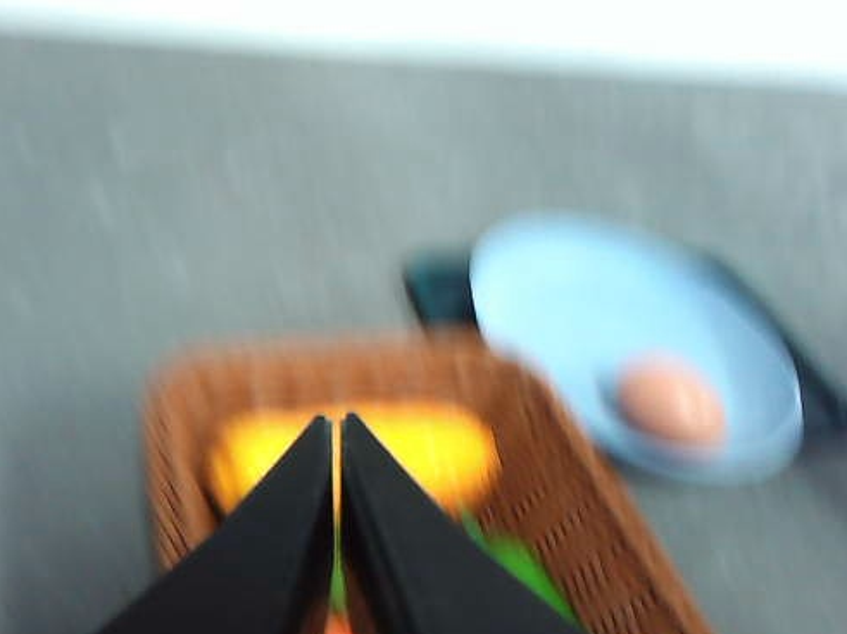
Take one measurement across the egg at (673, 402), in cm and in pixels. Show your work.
Real size ≈ 4.6 cm
Opposite edges: (658, 443), (686, 367)
Size in the image = √((686 - 658)² + (443 - 367)²) = 81 px
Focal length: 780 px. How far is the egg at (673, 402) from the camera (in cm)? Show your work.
Depth = focal length · real size / size in the image = 780 · 4.6 / 81 = 44.3 cm
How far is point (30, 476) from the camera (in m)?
0.361
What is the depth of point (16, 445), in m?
0.372
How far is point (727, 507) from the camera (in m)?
0.438
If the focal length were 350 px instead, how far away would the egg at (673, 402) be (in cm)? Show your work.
Depth = focal length · real size / size in the image = 350 · 4.6 / 81 = 19.9 cm
